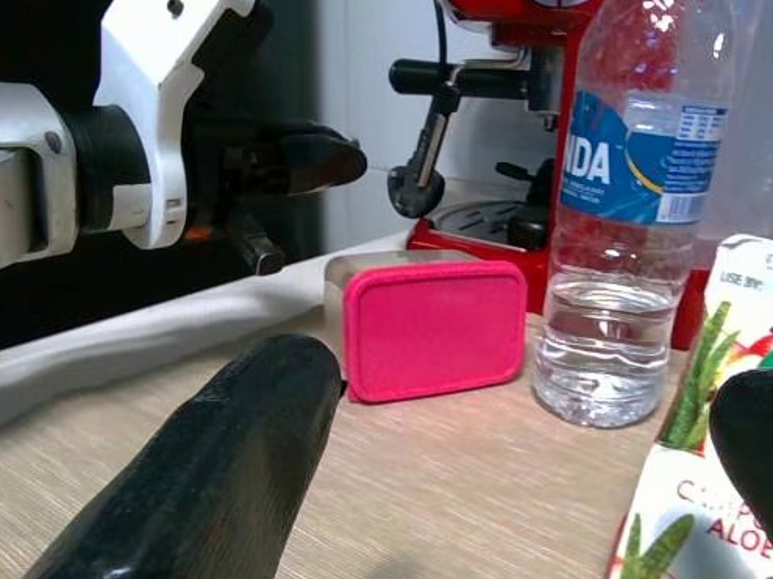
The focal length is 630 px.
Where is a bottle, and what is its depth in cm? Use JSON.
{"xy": [655, 63], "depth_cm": 23.4}
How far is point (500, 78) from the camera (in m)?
0.467
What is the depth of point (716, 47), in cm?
24.2
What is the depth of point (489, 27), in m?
0.394
